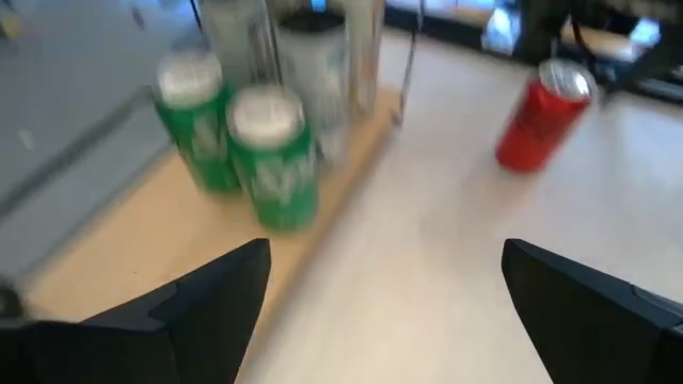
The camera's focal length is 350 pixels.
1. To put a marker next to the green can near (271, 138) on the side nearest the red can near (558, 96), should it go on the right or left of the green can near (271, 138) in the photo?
right
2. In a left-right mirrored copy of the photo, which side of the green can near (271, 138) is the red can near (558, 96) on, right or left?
left
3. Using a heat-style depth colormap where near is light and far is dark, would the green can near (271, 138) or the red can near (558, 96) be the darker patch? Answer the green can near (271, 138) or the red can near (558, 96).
the red can
